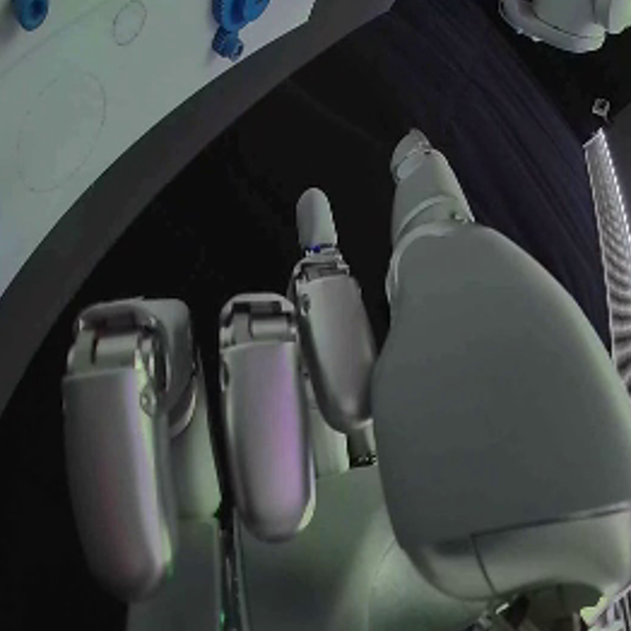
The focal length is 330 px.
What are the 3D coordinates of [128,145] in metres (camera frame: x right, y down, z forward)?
(-0.145, -0.095, 0.215)

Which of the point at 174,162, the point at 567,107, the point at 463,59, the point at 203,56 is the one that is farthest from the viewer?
the point at 567,107

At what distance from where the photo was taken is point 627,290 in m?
1.15

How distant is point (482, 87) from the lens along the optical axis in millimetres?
1280

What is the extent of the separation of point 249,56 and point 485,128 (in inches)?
47.33

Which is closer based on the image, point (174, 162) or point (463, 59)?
point (174, 162)

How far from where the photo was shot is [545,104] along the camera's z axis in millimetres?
1831

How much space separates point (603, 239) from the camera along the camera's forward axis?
1450mm

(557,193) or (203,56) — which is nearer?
(203,56)

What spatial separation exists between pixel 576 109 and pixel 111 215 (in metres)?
3.19

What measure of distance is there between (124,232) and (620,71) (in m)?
3.29

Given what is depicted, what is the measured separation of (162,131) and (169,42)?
9.2 cm

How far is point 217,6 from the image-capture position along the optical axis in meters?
0.19

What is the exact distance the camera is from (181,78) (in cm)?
22.1

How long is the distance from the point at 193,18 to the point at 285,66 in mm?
234

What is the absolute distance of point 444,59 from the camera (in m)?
1.17

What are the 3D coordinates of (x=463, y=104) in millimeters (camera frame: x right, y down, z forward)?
(578, -691, 1102)

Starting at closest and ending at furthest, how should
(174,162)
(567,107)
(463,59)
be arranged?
(174,162) → (463,59) → (567,107)

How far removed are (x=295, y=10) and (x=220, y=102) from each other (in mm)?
113

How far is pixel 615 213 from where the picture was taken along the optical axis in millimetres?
1426

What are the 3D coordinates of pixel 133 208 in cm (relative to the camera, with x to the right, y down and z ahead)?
(-18.1, -7.7, 29.2)

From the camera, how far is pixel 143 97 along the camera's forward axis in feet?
0.64

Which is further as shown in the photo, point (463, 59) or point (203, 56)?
point (463, 59)
